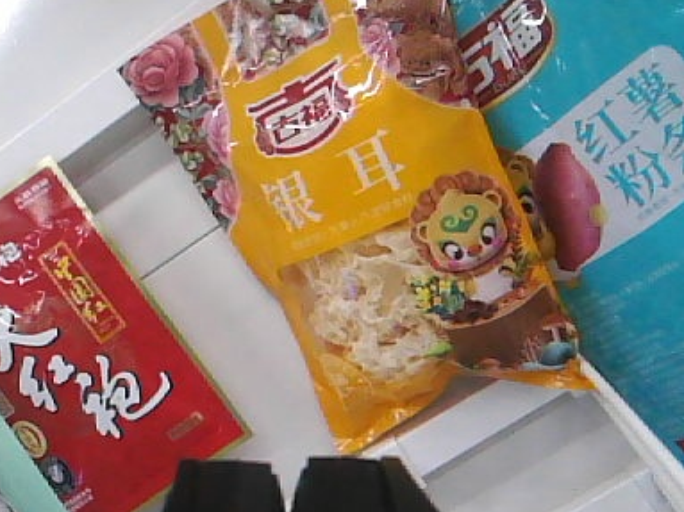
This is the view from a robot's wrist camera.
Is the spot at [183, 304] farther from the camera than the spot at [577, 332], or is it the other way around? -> Depth comparison of the spot at [183, 304] and the spot at [577, 332]: the farther is the spot at [183, 304].
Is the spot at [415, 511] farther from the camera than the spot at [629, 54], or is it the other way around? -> Depth comparison of the spot at [415, 511] and the spot at [629, 54]: the farther is the spot at [629, 54].
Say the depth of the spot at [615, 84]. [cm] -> The distance between the lens and the spot at [615, 84] is 45.2 cm.
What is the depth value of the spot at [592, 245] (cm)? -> Seen from the camera, the spot at [592, 245] lies at a depth of 47.7 cm.
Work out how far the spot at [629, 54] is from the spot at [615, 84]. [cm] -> In the real scene, the spot at [629, 54] and the spot at [615, 84] are separated by 1.6 cm, point to point.
